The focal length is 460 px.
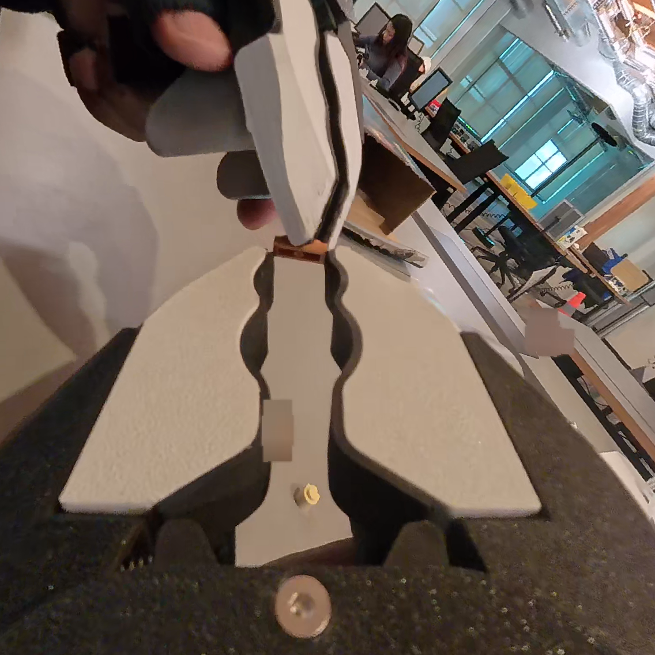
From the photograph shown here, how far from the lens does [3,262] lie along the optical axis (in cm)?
18.1

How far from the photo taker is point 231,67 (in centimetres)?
13.2

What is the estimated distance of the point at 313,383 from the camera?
0.28 meters

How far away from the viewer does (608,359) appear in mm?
2128

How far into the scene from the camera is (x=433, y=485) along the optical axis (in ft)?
0.23

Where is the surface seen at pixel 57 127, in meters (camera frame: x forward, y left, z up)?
(0.258, 0.161, 0.121)

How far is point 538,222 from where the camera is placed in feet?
13.91

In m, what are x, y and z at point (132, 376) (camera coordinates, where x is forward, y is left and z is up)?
(0.082, 0.035, -0.008)

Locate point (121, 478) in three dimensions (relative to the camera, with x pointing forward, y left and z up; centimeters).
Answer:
(6.7, 2.9, -2.1)

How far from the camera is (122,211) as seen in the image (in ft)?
0.83

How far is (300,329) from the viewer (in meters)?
0.30

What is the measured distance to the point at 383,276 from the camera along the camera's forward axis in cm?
11.4
